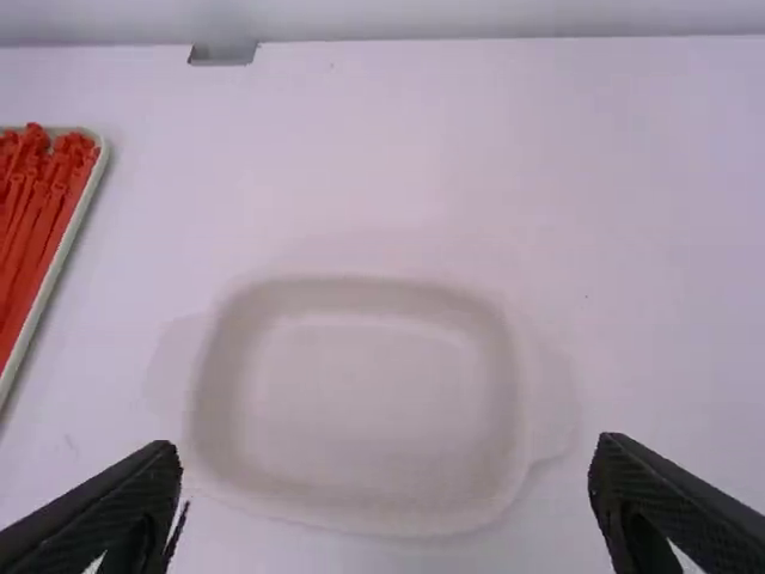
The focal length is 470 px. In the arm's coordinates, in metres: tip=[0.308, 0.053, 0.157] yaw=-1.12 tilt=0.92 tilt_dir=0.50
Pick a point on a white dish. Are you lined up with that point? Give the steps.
White dish: at (360, 401)
Where the gripper would land if lowered straight down: (412, 504)
Error right in the image ≈ -0.031 m
Error up in the image ≈ 0.060 m
Image right, in the arm's axes = (cos(yaw), sin(yaw)) = (cos(-1.12), sin(-1.12)) = (0.436, -0.900)
Image up, in the arm's axes = (-sin(yaw), cos(yaw)) = (0.900, 0.436)
Move = error right · image right + error up · image up = -0.031 · (0.436, -0.900) + 0.060 · (0.900, 0.436) = (0.040, 0.054) m
Target = tip + move = (0.308, 0.053) + (0.040, 0.054) = (0.348, 0.107) m
Length of the move = √(0.040² + 0.054²) = 0.067 m
Lined up (within 0.02 m)? 0.067 ≥ 0.02, so no
